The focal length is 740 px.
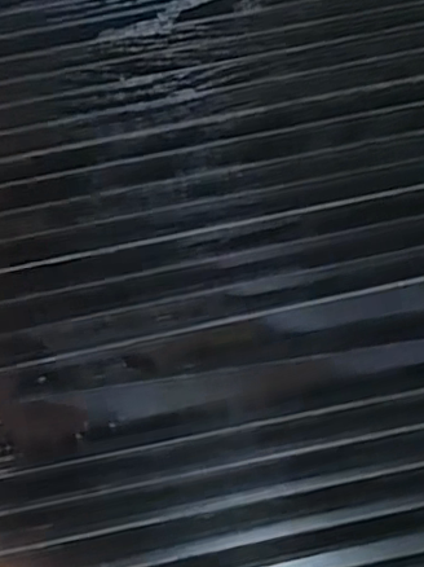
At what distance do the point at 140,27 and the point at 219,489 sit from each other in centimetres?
31.8

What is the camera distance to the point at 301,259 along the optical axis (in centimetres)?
40.7

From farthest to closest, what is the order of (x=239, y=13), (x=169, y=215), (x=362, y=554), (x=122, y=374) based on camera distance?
1. (x=239, y=13)
2. (x=169, y=215)
3. (x=122, y=374)
4. (x=362, y=554)

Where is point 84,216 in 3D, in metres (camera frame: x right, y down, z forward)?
(-0.071, -0.036, 0.433)

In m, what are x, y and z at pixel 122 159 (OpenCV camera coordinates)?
(-0.052, -0.072, 0.456)

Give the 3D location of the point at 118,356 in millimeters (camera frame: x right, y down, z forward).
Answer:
(-48, 39, 390)

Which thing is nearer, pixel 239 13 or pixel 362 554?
pixel 362 554

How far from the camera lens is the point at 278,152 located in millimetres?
447

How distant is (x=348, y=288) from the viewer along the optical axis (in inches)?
15.50

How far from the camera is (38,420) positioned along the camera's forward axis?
0.395 metres

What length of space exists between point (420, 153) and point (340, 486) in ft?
0.676

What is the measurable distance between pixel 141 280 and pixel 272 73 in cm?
17.2

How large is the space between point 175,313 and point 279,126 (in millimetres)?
141

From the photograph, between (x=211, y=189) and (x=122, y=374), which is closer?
(x=122, y=374)

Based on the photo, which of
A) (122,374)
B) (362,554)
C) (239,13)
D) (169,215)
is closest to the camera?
(362,554)

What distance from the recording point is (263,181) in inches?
17.18

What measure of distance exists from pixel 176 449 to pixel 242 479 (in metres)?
0.037

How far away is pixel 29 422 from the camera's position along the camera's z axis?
1.296 feet

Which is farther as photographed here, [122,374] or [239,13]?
[239,13]

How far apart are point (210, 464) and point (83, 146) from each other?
21.1cm

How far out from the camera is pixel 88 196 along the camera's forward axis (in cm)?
44.2

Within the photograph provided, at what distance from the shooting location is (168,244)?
42.2 centimetres

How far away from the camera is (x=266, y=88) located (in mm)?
479
